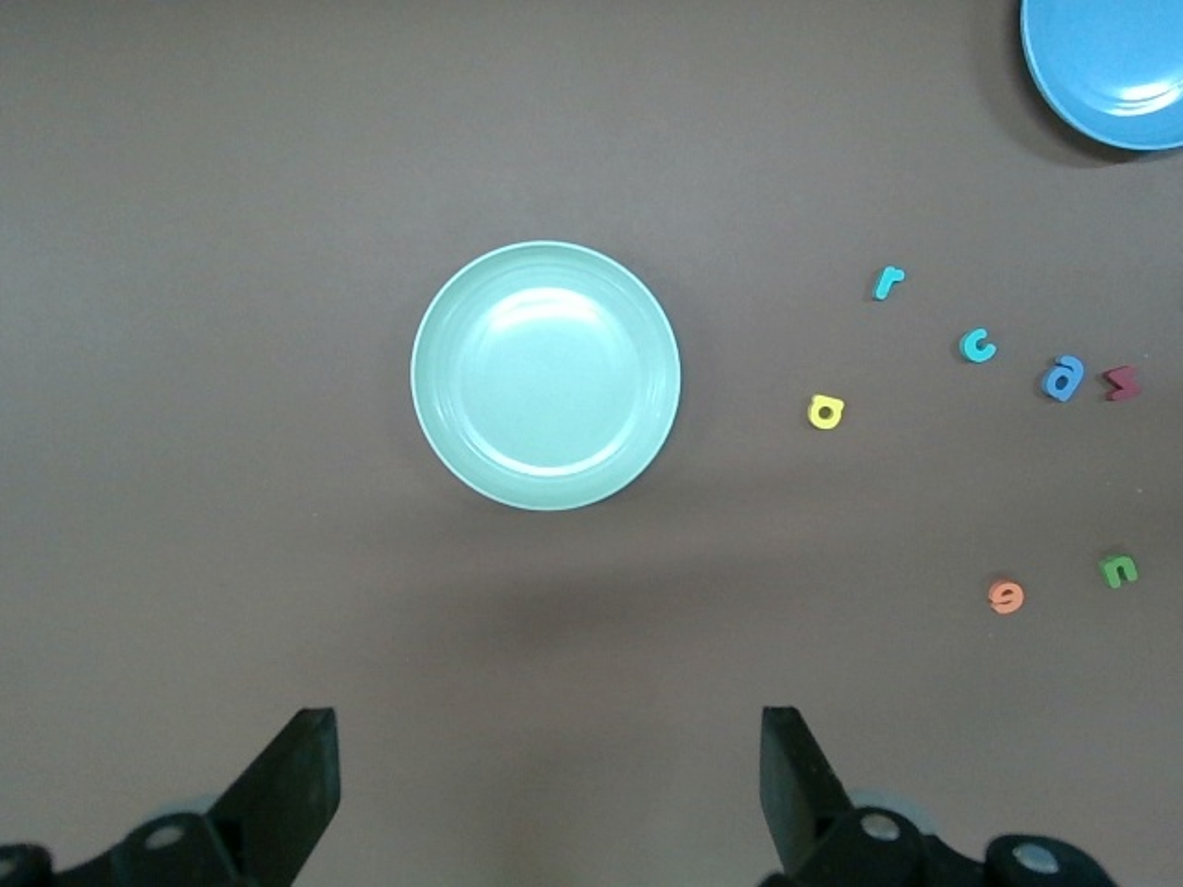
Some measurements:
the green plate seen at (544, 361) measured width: 0.197 meters
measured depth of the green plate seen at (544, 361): 0.544 meters
